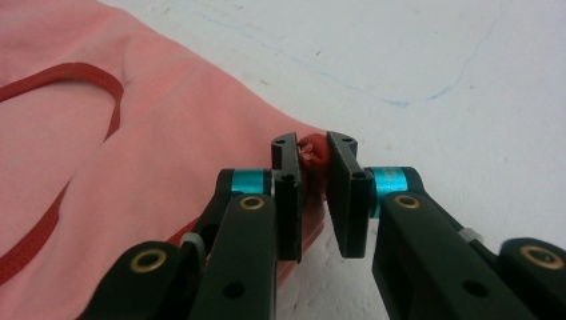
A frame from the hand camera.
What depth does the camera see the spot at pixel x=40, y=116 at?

16.8 cm

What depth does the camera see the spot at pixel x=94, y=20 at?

19.2 cm

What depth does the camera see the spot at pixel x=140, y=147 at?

11.8 cm

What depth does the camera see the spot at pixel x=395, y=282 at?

6.6 cm

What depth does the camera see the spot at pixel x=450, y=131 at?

14.3 cm

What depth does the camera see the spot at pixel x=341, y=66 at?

17.2 cm

